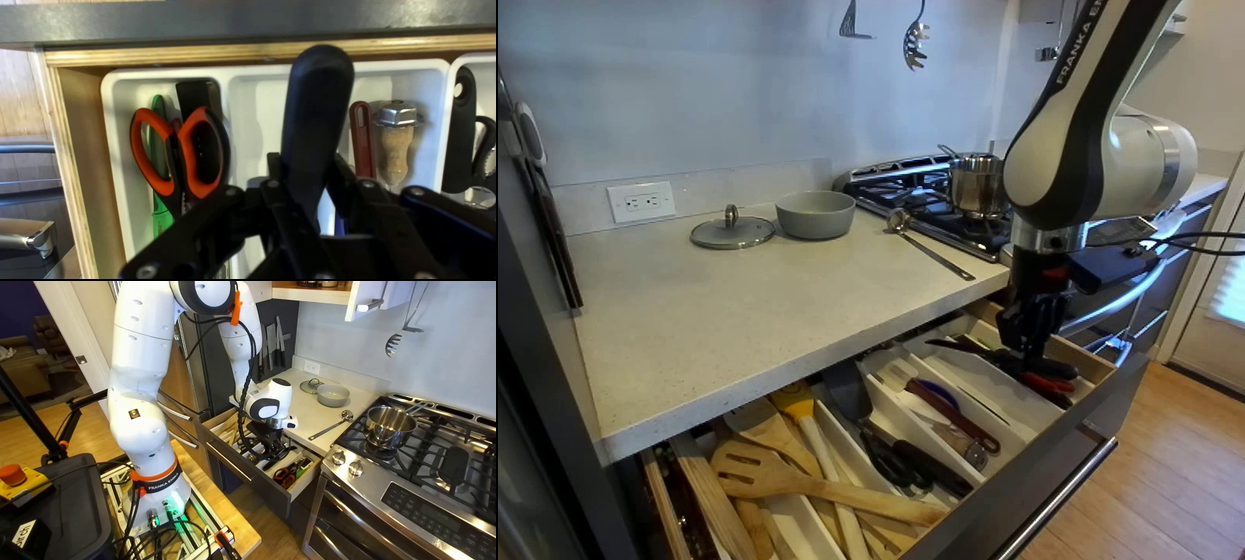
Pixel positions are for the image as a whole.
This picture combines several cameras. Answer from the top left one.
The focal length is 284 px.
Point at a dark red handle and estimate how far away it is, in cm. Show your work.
Location: (362, 144)
Edge pixels: (351, 140), (371, 138)
Size in the image = sqrt((371 - 351)^2 + (140 - 138)^2) = 20 px
Physical size: about 1.8 cm
Depth = focal length * physical size / size in the image = 284 * 1.8 / 20 = 25.6 cm
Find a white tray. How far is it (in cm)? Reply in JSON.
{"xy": [256, 71], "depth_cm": 22.7}
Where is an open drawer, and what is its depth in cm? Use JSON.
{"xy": [91, 155], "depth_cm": 21.6}
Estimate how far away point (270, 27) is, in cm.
16.1
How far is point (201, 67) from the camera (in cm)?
22.5
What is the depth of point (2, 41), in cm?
16.1
